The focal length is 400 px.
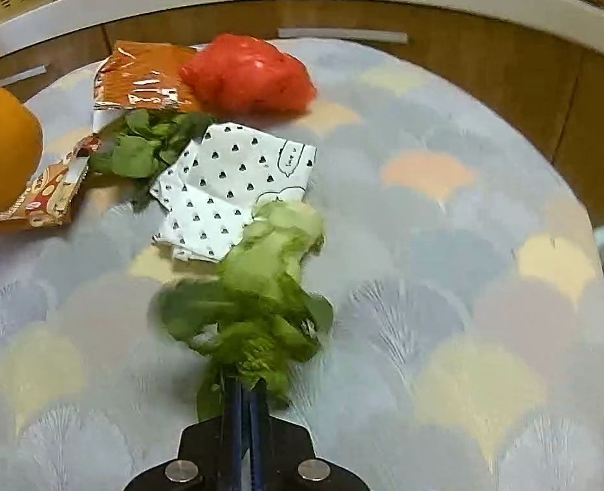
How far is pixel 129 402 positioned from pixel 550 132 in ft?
1.791

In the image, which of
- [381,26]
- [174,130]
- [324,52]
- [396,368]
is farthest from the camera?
[381,26]

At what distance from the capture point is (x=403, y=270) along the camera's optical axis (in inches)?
7.11

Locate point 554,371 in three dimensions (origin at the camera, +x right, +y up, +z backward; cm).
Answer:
(11.3, -5.0, -14.3)

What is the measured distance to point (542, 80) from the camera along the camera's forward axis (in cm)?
39.2

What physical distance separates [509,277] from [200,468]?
6.48 inches

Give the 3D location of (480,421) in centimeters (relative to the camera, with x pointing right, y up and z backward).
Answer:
(7.1, -6.4, -13.2)

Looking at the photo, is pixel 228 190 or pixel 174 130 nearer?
pixel 228 190

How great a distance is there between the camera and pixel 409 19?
380 millimetres

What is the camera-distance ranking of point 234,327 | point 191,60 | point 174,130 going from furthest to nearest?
point 191,60 > point 174,130 > point 234,327

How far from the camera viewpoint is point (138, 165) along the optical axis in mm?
219

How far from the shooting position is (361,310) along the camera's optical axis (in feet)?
0.547

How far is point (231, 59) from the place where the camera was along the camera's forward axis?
0.239 meters

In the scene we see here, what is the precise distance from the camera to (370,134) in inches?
10.14

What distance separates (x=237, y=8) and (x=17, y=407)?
1.429 ft

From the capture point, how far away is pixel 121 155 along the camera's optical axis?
22.0cm

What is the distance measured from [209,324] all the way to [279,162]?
108 millimetres

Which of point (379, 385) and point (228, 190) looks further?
point (228, 190)

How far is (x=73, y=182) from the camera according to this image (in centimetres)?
20.8

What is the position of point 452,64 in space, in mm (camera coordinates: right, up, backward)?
(180, 213, -410)

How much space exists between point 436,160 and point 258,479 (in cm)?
21.5

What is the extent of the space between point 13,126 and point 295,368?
0.557ft

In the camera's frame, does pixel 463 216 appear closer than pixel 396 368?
No
